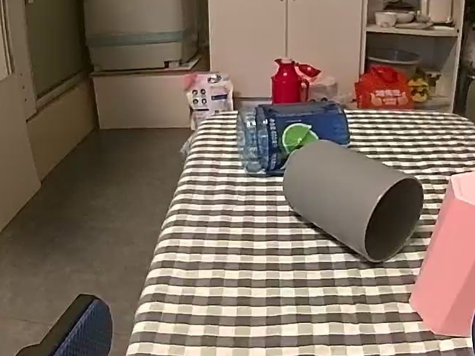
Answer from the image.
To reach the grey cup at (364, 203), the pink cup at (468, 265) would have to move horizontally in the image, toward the left.
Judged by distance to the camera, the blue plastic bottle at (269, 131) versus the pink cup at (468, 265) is farther.
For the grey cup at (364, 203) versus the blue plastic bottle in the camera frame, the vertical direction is down.
